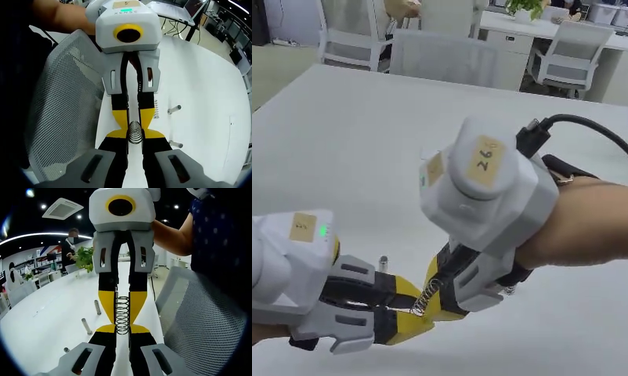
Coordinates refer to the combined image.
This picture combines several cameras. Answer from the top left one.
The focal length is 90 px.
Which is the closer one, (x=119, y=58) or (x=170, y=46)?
(x=119, y=58)

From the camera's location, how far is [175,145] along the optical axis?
0.166 meters

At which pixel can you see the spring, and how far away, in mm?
(135, 132), 111 mm

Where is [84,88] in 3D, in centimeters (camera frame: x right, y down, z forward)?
(-11.4, -1.4, 23.3)

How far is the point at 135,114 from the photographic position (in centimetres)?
24.1

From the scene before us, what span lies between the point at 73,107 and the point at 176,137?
11.23 inches

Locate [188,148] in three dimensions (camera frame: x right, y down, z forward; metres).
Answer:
(0.182, 0.169, 0.185)

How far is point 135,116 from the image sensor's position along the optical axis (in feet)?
0.782

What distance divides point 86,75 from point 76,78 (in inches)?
1.47

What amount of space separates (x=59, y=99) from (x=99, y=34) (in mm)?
166

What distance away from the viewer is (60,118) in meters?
0.158

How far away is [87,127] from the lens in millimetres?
236

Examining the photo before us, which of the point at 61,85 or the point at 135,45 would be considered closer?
the point at 135,45

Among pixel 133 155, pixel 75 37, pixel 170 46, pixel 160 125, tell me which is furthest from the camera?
pixel 170 46

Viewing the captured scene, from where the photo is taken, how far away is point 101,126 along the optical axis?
23.2 cm

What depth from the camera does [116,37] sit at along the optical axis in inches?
2.67

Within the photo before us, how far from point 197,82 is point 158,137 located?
32.2 centimetres

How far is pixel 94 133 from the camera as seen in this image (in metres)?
0.259
